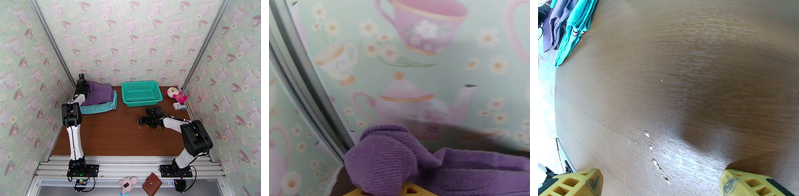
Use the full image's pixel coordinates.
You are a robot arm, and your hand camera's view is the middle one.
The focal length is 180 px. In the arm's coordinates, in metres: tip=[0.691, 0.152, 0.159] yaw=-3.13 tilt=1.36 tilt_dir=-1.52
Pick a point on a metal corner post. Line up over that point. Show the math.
Metal corner post: at (289, 74)
Spot straight below the gripper: (396, 185)
Offset right in the picture ≈ -0.115 m
Offset up in the picture ≈ 0.113 m
Picture right, in the arm's axes = (cos(yaw), sin(yaw)) = (cos(-3.13), sin(-3.13)) = (-1.000, -0.012)
Picture up, in the arm's axes = (-sin(yaw), cos(yaw)) = (0.012, -1.000)
Move = offset right * picture right + offset up * picture up = -0.115 * (-1.000, -0.012) + 0.113 * (0.012, -1.000) = (0.116, -0.112) m
Goal = tip + move = (0.691, 0.152) + (0.116, -0.112) = (0.807, 0.040) m
Distance to move = sqrt(0.116^2 + (-0.112)^2) = 0.161 m
Lined up already (within 0.02 m)? 0.161 >= 0.02, so no
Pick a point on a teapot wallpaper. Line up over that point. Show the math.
Teapot wallpaper: at (433, 49)
Spot straight below the gripper: (396, 185)
Offset right in the picture ≈ 0.036 m
Offset up in the picture ≈ 0.085 m
Picture right, in the arm's axes = (cos(yaw), sin(yaw)) = (cos(-3.13), sin(-3.13)) = (-1.000, -0.012)
Picture up, in the arm's axes = (-sin(yaw), cos(yaw)) = (0.012, -1.000)
Move = offset right * picture right + offset up * picture up = 0.036 * (-1.000, -0.012) + 0.085 * (0.012, -1.000) = (-0.035, -0.085) m
Goal = tip + move = (0.691, 0.152) + (-0.035, -0.085) = (0.656, 0.067) m
Distance to move = sqrt((-0.035)^2 + (-0.085)^2) = 0.092 m
Lined up already (within 0.02 m)? 0.092 >= 0.02, so no
